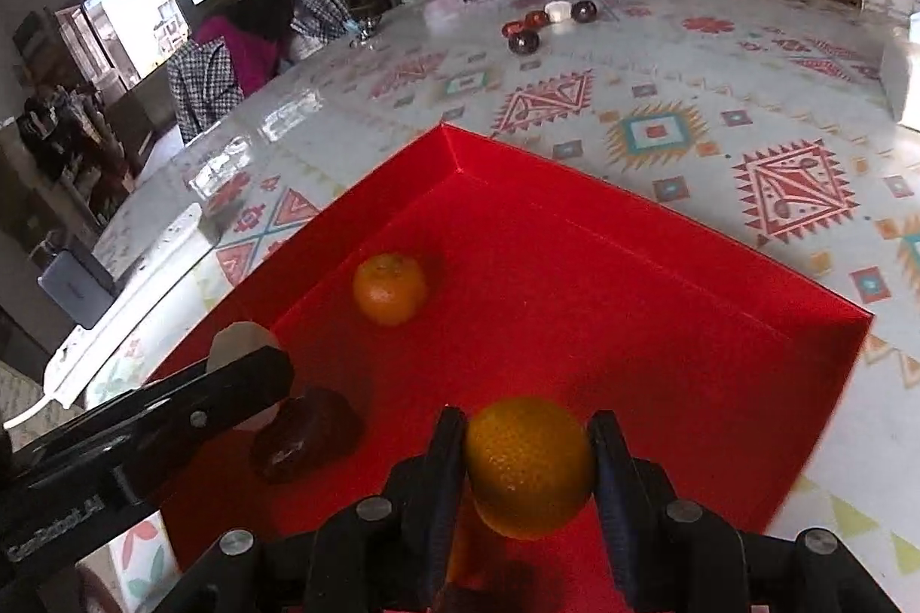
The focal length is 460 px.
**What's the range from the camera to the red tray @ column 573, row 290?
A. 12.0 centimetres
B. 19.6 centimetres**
B.

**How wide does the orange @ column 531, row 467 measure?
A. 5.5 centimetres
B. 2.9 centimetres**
B.

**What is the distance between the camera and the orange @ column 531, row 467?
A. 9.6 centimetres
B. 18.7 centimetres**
A.

